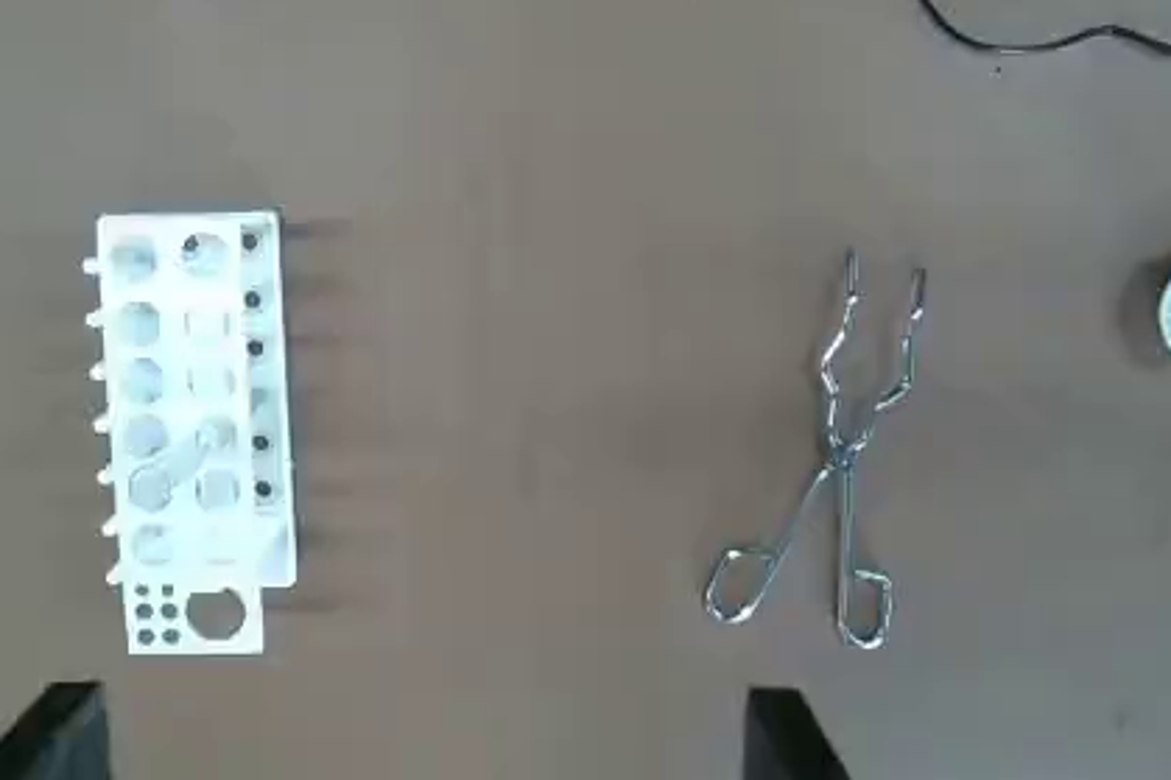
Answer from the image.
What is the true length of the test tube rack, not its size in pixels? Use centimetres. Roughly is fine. Approximately 22 cm.
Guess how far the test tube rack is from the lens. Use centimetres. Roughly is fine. Estimated at 54 cm.
